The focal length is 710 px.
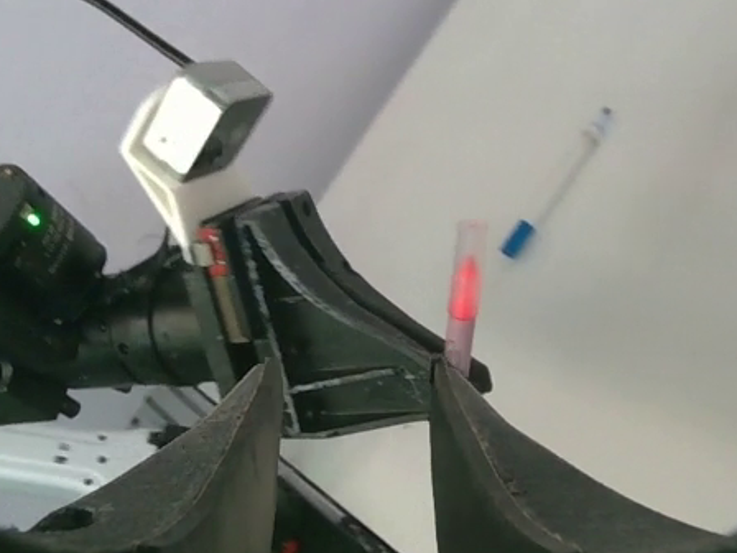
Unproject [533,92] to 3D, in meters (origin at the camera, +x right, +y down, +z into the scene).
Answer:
(0.169, -0.188, 0.734)

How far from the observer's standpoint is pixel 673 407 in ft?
1.562

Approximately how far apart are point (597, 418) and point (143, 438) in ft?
1.120

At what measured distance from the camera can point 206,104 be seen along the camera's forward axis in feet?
0.866

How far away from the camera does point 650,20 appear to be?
0.688m

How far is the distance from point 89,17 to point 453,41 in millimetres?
416

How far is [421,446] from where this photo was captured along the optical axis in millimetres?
583

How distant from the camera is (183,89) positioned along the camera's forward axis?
264mm

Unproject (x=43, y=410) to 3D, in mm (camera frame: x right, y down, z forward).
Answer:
(-162, 67, 349)

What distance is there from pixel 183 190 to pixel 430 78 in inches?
24.94

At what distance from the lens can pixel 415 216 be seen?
74.3 cm

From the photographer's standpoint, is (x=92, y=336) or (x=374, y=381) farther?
(x=92, y=336)

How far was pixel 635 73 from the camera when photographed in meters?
0.662

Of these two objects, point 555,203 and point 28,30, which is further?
point 28,30

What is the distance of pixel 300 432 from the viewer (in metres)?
0.302

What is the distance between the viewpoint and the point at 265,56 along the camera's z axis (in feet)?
2.787

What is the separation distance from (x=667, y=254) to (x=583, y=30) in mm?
310

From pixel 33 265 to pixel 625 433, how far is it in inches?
15.29

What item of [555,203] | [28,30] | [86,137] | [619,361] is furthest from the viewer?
[86,137]

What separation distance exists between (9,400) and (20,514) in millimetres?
505

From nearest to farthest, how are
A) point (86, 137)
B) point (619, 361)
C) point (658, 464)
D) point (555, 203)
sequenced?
1. point (658, 464)
2. point (619, 361)
3. point (555, 203)
4. point (86, 137)

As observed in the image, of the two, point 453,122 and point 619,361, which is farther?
point 453,122

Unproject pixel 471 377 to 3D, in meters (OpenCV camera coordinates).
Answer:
(0.043, 0.043, 0.299)
